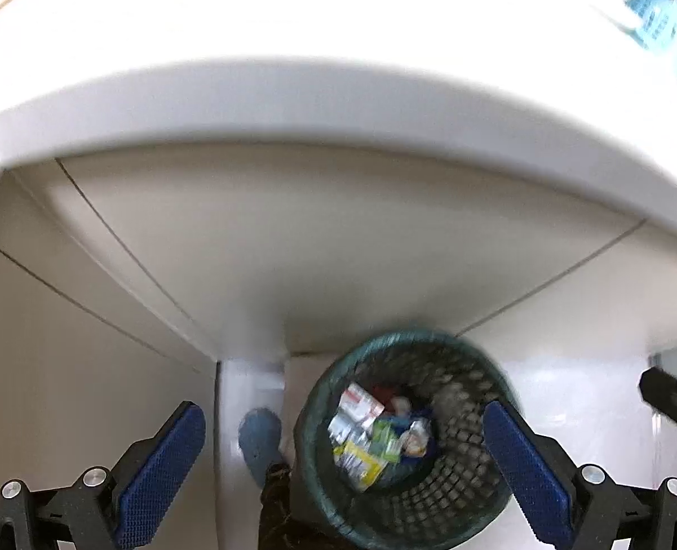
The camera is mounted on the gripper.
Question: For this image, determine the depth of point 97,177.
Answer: ~6.1 in.

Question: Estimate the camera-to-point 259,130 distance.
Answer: ~4.8 in.

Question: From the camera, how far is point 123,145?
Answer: ~4.8 in.

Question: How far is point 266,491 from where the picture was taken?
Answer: ~24.6 in.

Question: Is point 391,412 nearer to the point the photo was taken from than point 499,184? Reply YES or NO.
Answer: NO.

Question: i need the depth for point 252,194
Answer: ~7.5 in.

